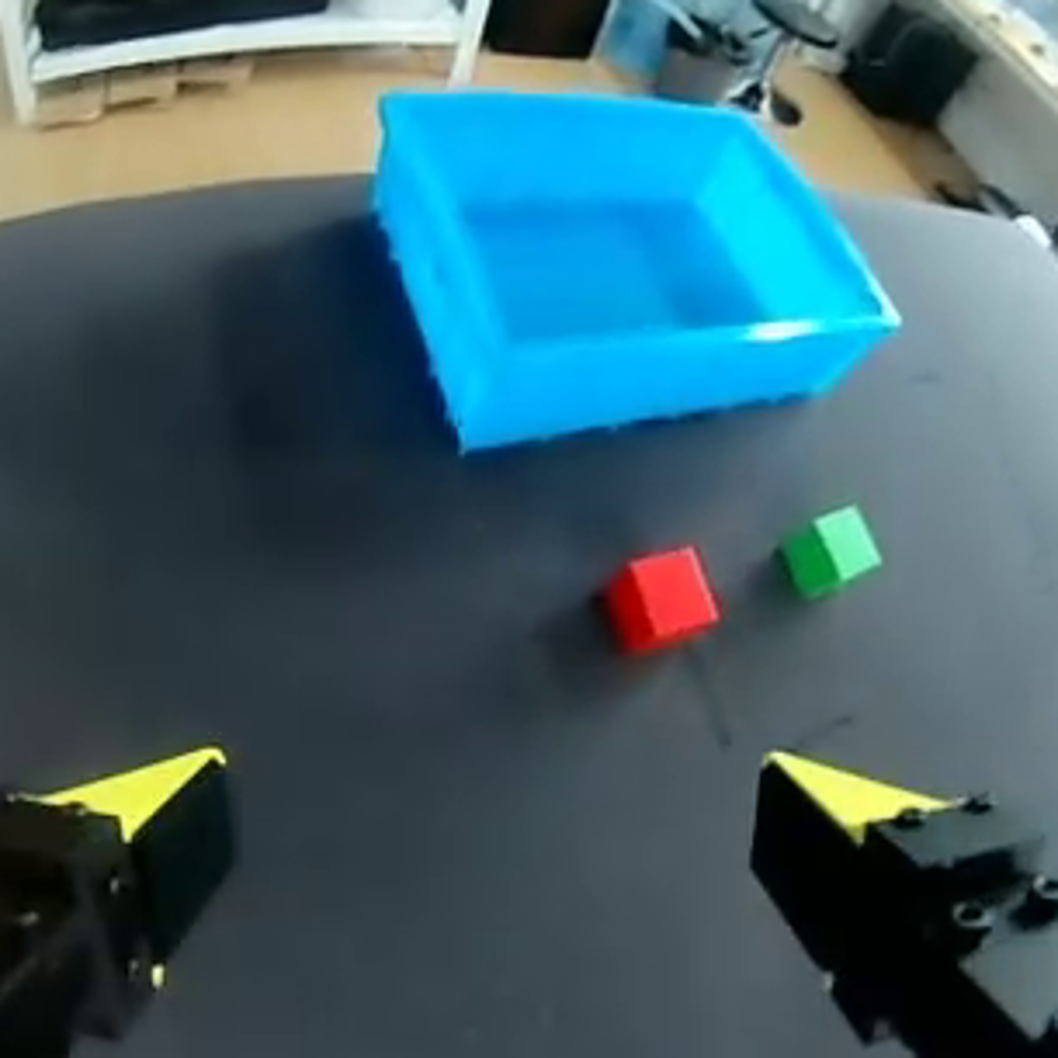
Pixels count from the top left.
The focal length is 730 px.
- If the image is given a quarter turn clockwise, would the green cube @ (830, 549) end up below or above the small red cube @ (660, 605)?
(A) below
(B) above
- A
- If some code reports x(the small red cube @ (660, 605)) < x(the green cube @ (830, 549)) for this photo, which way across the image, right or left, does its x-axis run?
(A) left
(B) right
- B
